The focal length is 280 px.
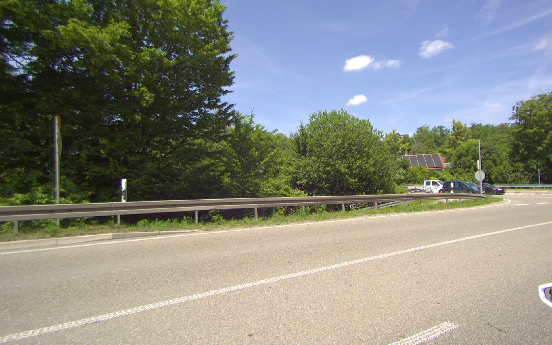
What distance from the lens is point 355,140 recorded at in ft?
70.4

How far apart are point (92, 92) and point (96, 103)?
2.48ft

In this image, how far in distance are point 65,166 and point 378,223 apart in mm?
9828

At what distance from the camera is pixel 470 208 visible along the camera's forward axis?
13473mm

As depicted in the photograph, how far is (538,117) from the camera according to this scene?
43.6 meters

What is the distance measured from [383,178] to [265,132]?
15757 millimetres

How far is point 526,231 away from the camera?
7.86 meters

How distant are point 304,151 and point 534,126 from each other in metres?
43.3

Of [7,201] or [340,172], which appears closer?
[7,201]

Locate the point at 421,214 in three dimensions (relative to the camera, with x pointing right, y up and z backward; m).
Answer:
(5.71, -1.52, -11.32)

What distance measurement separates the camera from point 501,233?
7.47 m

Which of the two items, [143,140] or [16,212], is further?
[143,140]

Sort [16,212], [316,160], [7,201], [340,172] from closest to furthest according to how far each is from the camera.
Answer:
[16,212], [7,201], [316,160], [340,172]

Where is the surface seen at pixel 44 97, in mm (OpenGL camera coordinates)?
(-6924, 2211, -8406)

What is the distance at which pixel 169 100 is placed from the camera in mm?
9627

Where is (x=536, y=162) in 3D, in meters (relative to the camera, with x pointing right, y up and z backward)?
(40.95, 1.80, -44.91)

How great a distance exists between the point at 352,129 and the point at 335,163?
19.6 ft

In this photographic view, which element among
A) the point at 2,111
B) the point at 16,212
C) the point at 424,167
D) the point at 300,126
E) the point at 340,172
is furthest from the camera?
the point at 424,167

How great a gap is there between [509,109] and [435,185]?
75.9ft

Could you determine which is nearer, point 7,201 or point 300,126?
point 7,201

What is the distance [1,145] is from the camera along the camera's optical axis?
25.9 feet

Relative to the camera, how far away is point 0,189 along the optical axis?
25.5 feet

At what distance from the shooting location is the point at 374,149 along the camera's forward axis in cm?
2370
